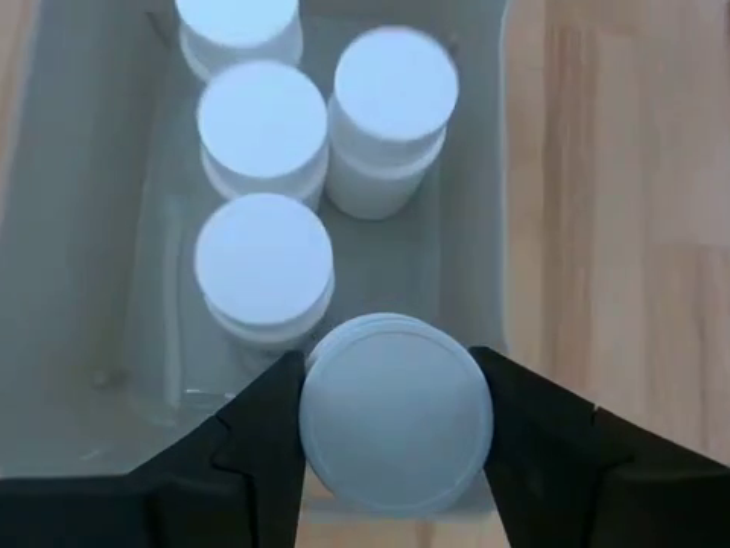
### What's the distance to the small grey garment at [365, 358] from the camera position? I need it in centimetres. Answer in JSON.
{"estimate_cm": null}

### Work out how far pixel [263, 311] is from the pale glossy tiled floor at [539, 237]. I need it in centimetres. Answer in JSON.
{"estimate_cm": null}

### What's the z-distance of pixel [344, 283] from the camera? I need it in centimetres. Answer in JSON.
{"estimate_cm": 20.0}

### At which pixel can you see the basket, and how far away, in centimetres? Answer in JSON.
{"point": [15, 321], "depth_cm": 13.3}

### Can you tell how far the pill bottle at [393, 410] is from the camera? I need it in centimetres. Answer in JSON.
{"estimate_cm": 8.7}

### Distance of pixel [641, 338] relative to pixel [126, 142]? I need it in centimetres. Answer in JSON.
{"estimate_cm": 22.5}

